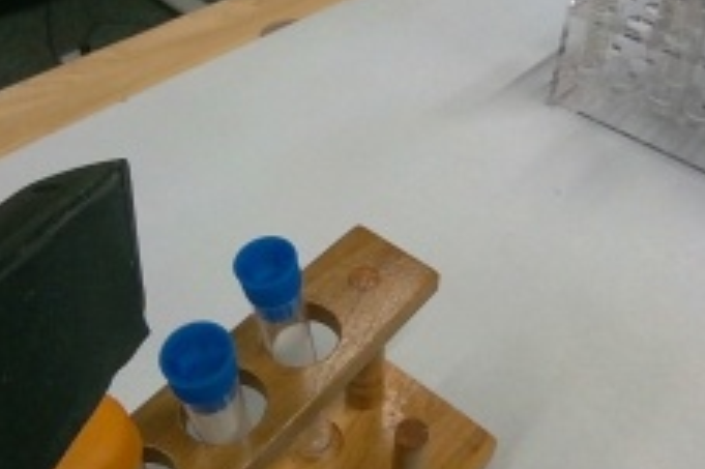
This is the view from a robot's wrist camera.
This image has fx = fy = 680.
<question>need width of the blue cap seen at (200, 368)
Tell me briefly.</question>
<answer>The real width of the blue cap seen at (200, 368) is roughly 16 millimetres.</answer>
